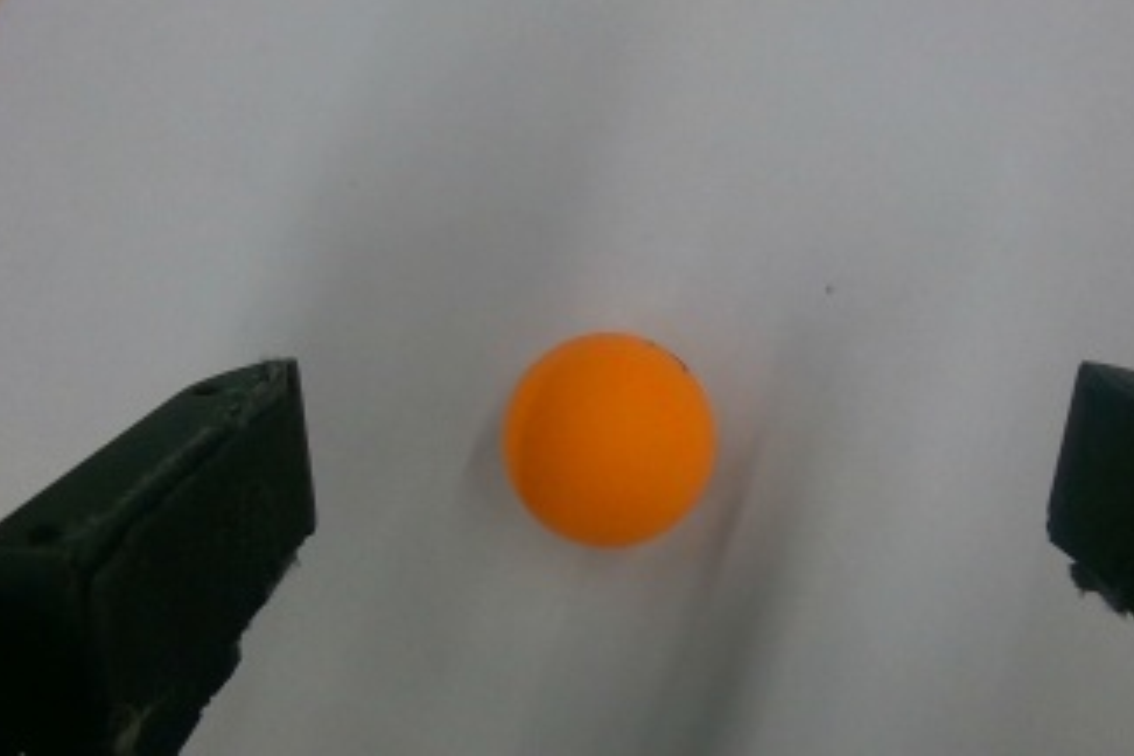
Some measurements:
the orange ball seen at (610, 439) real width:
4.0 cm
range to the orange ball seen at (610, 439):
13.4 cm
